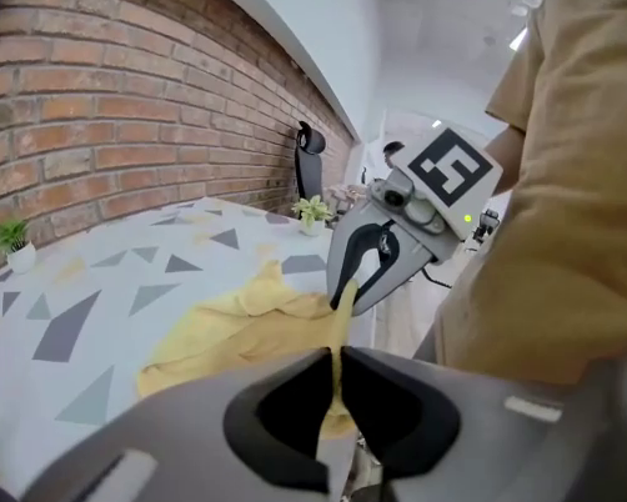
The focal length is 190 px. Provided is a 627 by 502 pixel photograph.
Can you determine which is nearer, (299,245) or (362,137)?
(299,245)

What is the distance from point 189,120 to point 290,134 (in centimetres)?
65.9

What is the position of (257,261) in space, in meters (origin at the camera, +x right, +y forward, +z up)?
(-0.096, 0.318, -0.018)

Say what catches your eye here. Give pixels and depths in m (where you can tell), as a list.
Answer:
- brick wall (75,127)
- towel (232,330): 0.176 m

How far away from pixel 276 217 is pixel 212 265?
291 mm

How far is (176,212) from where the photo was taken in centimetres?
45.4

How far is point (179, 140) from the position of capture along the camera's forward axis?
443mm

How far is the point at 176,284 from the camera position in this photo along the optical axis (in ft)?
0.744

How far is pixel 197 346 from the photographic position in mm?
151

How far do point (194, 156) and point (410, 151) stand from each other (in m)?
0.633

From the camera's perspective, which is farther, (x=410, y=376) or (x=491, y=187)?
(x=491, y=187)

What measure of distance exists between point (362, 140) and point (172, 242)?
274.1cm

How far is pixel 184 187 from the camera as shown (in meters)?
0.523

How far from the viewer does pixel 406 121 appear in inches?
90.22

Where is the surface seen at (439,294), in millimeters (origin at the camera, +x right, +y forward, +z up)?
(1349, 1741, -462)

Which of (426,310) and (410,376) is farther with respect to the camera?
(426,310)

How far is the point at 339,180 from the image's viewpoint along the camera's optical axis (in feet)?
7.847

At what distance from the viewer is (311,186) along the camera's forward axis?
1048 mm
